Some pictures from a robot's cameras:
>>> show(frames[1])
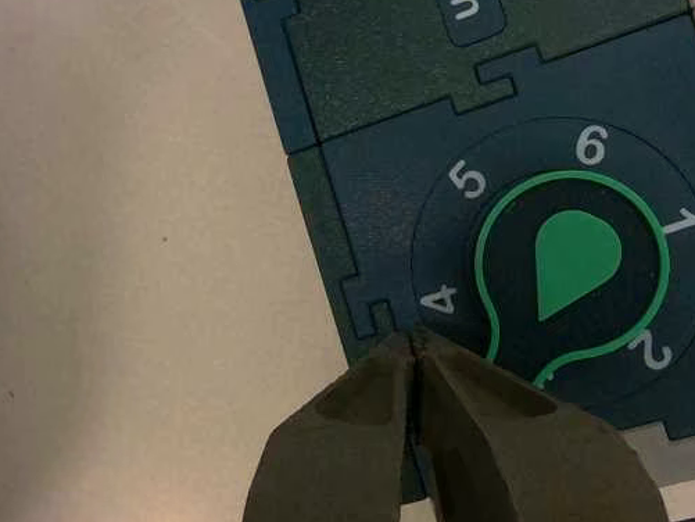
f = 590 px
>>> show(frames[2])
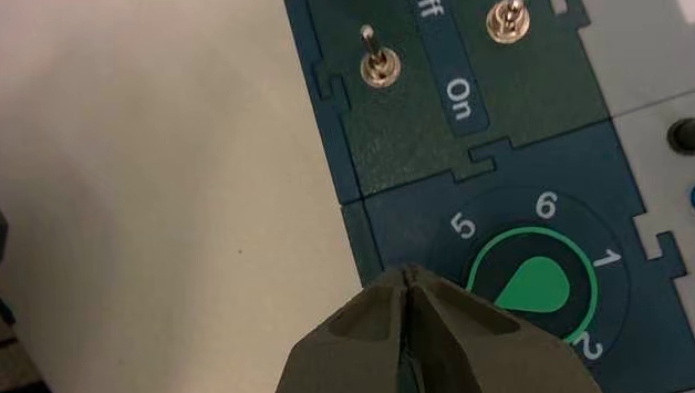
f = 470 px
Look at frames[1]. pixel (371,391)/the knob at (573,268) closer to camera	pixel (371,391)
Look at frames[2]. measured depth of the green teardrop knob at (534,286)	150 mm
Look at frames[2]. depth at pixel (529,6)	180 mm
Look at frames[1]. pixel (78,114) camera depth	279 mm
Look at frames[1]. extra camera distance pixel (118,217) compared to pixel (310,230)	113 mm
